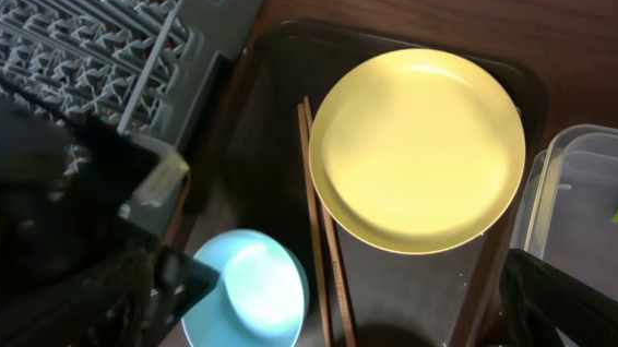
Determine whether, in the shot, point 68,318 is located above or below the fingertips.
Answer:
Below
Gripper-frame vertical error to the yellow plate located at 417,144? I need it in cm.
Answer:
6.3 centimetres down
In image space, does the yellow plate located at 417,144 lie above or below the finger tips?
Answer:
Above
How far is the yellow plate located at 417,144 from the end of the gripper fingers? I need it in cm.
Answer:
About 25.6 centimetres
